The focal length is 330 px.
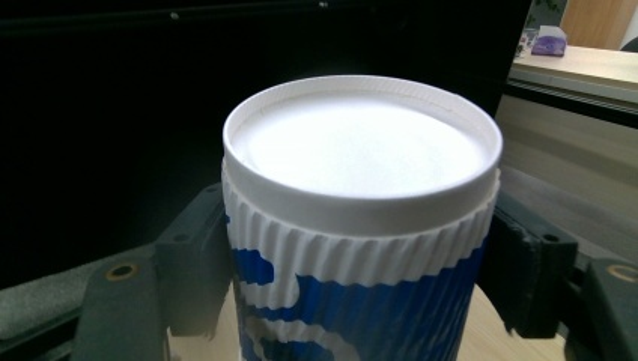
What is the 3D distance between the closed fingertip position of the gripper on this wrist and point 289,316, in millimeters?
53

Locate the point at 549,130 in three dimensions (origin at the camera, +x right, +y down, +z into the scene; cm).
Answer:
(102.4, -22.1, 143.6)

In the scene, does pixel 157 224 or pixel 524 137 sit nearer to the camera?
pixel 157 224

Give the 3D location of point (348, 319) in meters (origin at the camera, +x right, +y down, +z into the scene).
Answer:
(0.006, 0.027, 0.063)

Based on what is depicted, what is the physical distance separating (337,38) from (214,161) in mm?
693

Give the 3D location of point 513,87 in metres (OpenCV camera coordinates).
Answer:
(0.704, -0.331, 1.170)

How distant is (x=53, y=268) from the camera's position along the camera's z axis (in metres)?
1.26

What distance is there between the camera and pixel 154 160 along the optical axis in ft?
3.92

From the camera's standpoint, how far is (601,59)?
4.869 feet

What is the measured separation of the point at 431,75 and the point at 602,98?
2.053 feet

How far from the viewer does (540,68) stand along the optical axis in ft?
4.59

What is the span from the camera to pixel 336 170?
0.07 meters

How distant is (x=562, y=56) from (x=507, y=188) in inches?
28.93

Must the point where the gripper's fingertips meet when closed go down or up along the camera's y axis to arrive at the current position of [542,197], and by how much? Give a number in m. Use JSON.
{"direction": "down", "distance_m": 0.093}

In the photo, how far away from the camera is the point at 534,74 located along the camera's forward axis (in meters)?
1.41

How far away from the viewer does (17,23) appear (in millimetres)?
864

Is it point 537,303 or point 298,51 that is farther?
point 298,51

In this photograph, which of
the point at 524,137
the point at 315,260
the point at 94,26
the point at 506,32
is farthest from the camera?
the point at 524,137

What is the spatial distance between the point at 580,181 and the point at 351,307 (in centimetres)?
171.8

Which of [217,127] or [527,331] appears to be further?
[217,127]

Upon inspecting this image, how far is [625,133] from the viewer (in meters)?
1.22

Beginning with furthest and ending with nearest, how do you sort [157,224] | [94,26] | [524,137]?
[524,137] > [157,224] > [94,26]

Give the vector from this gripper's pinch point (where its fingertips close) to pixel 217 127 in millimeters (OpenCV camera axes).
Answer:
(-390, -206, 1121)

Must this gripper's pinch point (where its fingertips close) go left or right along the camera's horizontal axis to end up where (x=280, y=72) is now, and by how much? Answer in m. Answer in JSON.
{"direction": "left", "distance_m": 0.152}

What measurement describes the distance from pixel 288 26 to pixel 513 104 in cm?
111.5

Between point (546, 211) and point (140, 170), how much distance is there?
6.339ft

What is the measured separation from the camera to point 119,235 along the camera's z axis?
4.237 feet
